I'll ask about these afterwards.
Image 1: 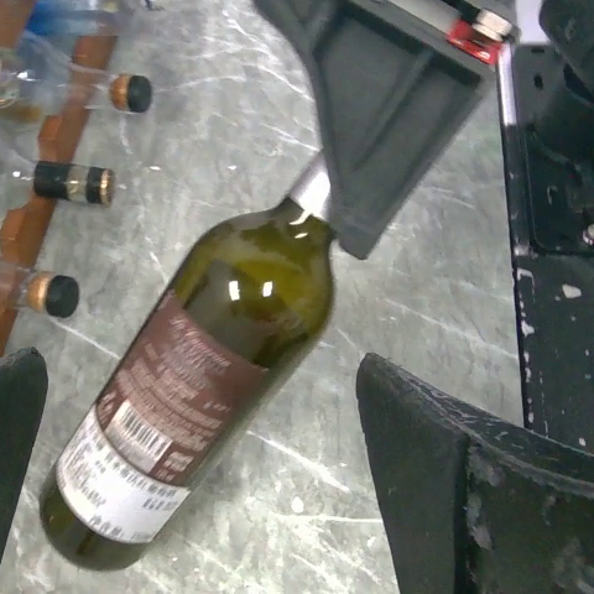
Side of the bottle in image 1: left.
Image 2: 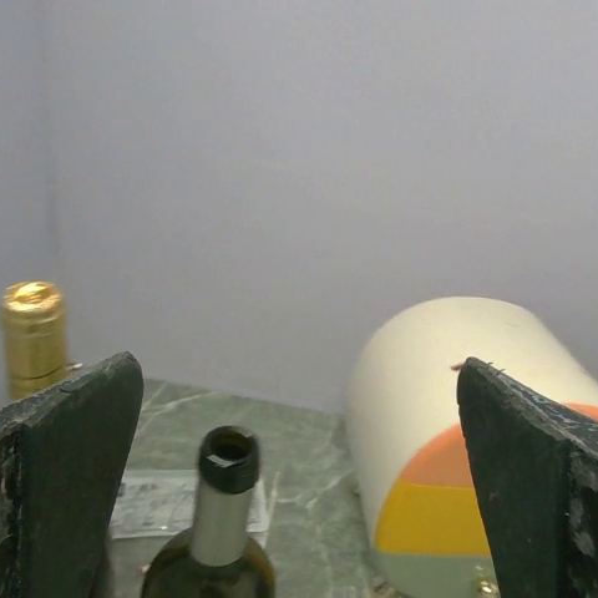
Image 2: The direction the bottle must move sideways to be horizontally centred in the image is right.
